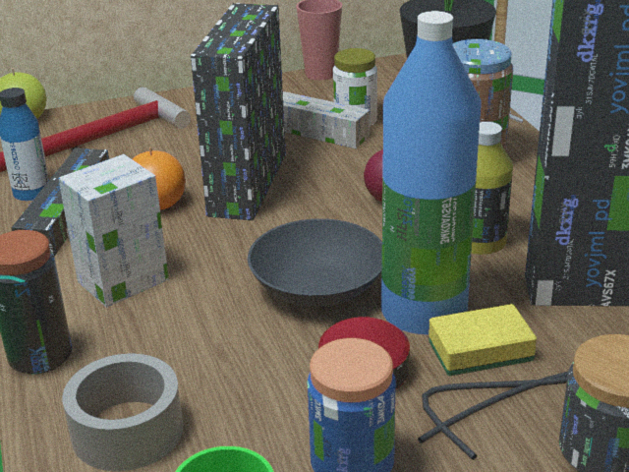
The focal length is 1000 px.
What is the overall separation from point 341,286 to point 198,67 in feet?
0.940

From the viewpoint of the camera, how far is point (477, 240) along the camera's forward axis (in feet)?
3.627

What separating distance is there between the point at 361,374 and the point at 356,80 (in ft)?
2.118

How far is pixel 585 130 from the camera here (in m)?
0.923

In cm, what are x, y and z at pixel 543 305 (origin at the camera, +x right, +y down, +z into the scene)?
(23.5, 7.1, 102.9)

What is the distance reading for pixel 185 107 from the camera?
146.6cm

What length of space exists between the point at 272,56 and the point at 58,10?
437 mm

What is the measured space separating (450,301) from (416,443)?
0.553 ft

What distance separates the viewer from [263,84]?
118.2cm

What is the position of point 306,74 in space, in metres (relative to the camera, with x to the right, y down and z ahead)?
(-0.013, -0.250, 1.548)

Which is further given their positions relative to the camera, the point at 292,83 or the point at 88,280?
the point at 292,83

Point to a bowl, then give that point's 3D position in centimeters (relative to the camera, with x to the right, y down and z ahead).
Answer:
(316,262), at (0.3, 2.9, 110.0)

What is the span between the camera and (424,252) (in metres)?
0.944

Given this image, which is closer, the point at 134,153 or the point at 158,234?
the point at 158,234

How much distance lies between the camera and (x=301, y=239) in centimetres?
110.5

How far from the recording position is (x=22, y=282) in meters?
0.898

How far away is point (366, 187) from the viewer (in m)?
1.250

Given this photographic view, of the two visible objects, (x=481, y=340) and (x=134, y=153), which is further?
(x=134, y=153)
